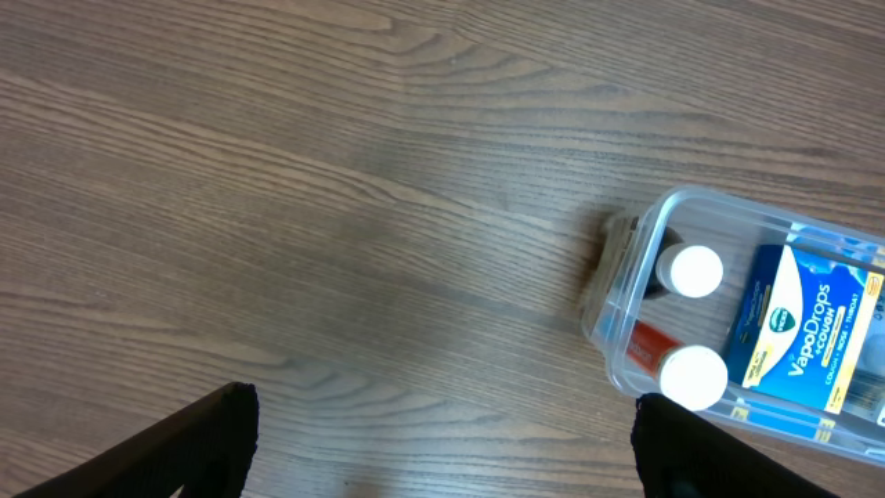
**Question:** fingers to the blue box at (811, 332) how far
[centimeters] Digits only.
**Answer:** 37.0

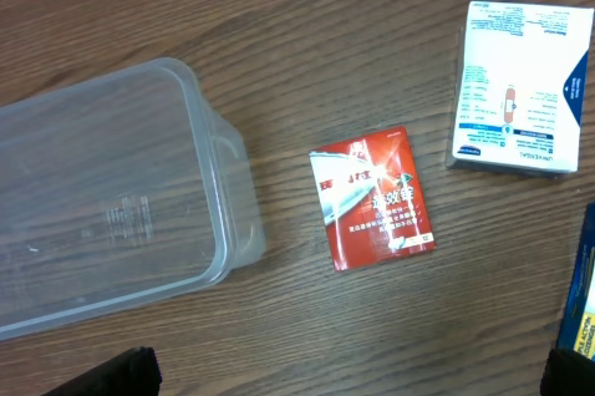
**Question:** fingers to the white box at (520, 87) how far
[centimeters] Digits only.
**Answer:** 23.7

